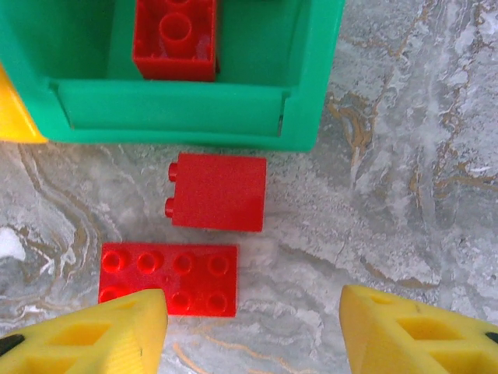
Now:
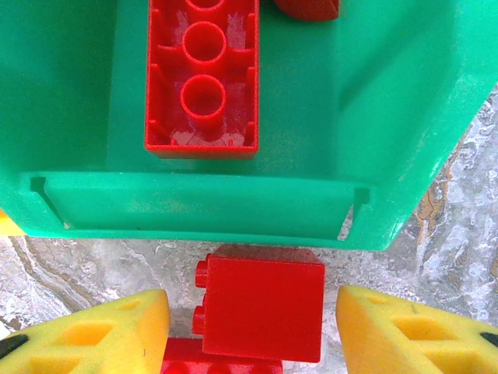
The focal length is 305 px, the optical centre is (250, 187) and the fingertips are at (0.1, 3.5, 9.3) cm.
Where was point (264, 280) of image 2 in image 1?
[220, 170]
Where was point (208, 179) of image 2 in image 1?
[179, 87]
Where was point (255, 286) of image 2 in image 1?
[213, 174]
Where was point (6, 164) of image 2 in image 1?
[33, 65]
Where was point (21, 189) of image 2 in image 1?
[42, 88]
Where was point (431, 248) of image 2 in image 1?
[362, 168]
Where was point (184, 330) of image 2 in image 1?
[162, 236]
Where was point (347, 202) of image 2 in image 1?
[277, 102]
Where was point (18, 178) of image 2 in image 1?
[40, 79]
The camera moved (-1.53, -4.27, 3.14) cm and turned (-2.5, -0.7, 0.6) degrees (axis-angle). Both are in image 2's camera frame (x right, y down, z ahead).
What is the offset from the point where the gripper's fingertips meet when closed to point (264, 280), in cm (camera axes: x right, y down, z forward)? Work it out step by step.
In image 1: (220, 170)
Lens distortion: small
Without the rotation = (220, 170) rotated by (2.5, 0.7, -0.6) degrees = (223, 157)
Shift in y = 157 - 280 = -123 px
Pixels from centre = 157 - 187 = -30 px
Depth = (focal length * move down - pixels from centre * move ahead) / shift = (305 * (-4.27) - (-30) * 3.14) / (-123) = (-1302.35 - (-94.2)) / (-123) = -1208.15 / (-123) = 9.8 cm
Right of the camera = (x - centre x) * depth / focal length = (264 - 250) * 9.8 / 305 = 0.4 cm
Down from the camera = (y - centre y) * depth / focal length = (280 - 187) * 9.8 / 305 = 3.0 cm
Offset = (right, down, depth) - fingertips = (0.4, 3.0, 9.8) - (0.1, 3.5, 9.3) = (0.3, -0.5, 0.5) cm
Between the fingers? maybe
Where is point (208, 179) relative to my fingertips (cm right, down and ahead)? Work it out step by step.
In image 1: (179, 87)
Lens distortion: small
Without the rotation = (179, 87) rotated by (2.5, 0.7, -0.6) degrees = (181, 73)
Shift in y = 73 - 179 = -106 px
Pixels from centre = 73 - 187 = -114 px
Depth = (focal length * move down - pixels from centre * move ahead) / shift = (305 * (-4.27) - (-114) * 3.14) / (-106) = (-1302.35 - (-357.96)) / (-106) = -944.39 / (-106) = 8.9 cm
Right of the camera = (x - centre x) * depth / focal length = (208 - 250) * 8.9 / 305 = -1.2 cm
Down from the camera = (y - centre y) * depth / focal length = (179 - 187) * 8.9 / 305 = -0.2 cm
Offset = (right, down, depth) - fingertips = (-1.2, -0.2, 8.9) - (0.1, 3.5, 9.3) = (-1.3, -3.7, -0.4) cm
Between the fingers? no
